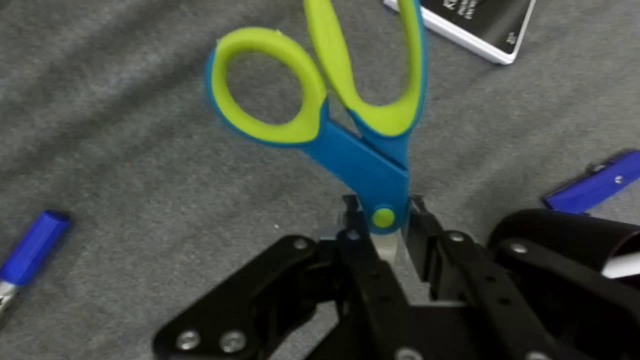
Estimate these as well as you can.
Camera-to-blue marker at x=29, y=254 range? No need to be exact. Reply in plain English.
Approximately 219 mm.
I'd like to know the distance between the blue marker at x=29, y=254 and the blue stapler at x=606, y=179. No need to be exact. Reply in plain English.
My estimate is 473 mm.
